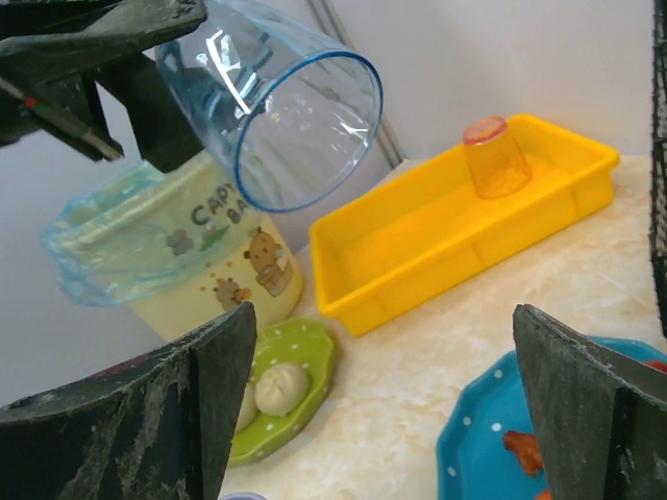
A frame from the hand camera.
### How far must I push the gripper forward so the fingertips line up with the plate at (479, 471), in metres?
0.009 m

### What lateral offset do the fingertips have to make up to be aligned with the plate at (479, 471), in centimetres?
right by 6.5 cm

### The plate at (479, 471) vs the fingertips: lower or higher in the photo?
lower

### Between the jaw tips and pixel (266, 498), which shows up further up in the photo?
the jaw tips

